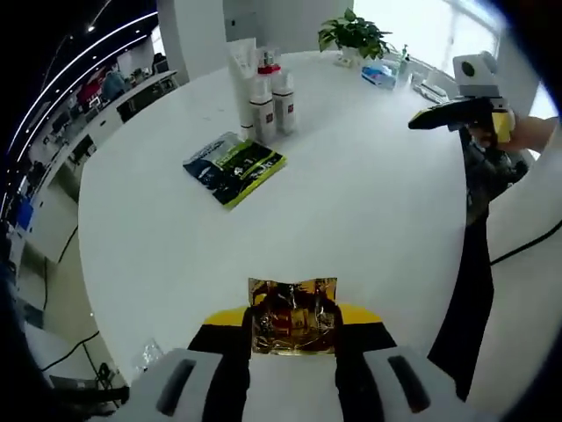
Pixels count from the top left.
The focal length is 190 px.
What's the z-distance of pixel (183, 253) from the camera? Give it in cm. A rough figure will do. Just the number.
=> 20
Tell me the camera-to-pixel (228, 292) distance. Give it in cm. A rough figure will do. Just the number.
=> 18
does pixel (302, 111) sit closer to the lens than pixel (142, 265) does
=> Nope
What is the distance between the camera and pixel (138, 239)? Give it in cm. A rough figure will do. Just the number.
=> 21
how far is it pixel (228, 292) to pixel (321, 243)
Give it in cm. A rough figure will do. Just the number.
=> 12
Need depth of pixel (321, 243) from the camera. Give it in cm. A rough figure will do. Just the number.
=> 21
